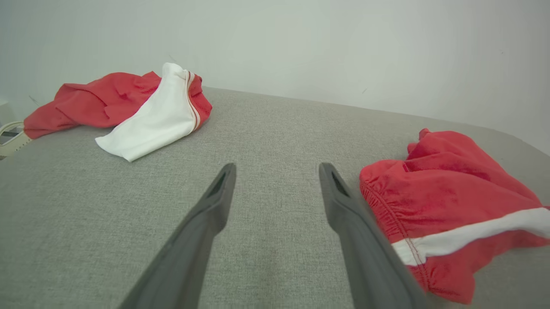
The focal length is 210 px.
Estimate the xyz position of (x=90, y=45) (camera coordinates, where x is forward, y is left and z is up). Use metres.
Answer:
(0.532, 0.486, 0.274)

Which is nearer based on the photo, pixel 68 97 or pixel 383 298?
pixel 383 298

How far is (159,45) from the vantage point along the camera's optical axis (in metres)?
0.542

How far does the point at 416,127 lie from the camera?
396 millimetres

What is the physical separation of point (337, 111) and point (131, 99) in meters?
0.345

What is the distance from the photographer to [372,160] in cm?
27.2

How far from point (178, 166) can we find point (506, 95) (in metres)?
0.986

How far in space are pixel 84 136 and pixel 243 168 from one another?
0.205 metres

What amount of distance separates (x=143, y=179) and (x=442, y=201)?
263 millimetres

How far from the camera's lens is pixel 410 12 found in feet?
1.712

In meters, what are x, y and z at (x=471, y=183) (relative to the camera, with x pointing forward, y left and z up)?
(0.177, -0.173, -0.031)

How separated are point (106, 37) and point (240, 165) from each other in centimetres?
58.3

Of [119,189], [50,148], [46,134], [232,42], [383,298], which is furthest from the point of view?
[232,42]

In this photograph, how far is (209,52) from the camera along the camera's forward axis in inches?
21.90

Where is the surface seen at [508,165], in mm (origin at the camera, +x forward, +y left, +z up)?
(317, -376, -28)

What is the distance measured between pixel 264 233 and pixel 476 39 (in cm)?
78.9

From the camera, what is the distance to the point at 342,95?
63.4 cm

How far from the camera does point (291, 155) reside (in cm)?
25.7

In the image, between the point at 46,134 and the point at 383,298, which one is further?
the point at 46,134

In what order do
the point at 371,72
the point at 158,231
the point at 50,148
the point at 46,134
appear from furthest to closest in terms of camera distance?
the point at 371,72, the point at 46,134, the point at 50,148, the point at 158,231

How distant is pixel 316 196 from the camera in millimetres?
212

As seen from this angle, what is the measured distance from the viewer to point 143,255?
15.2 cm

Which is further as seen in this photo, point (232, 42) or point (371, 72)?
point (371, 72)
